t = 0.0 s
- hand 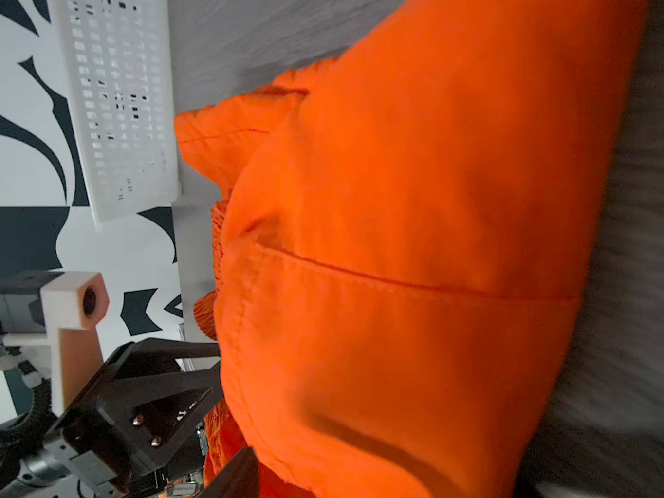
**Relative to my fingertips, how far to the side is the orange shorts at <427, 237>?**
right: 0.5 inches

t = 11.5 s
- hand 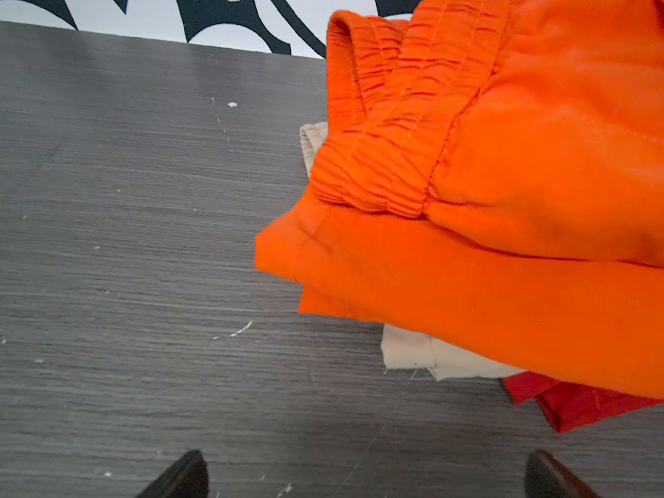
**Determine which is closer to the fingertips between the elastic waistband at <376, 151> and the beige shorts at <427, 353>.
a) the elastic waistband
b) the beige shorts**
b)

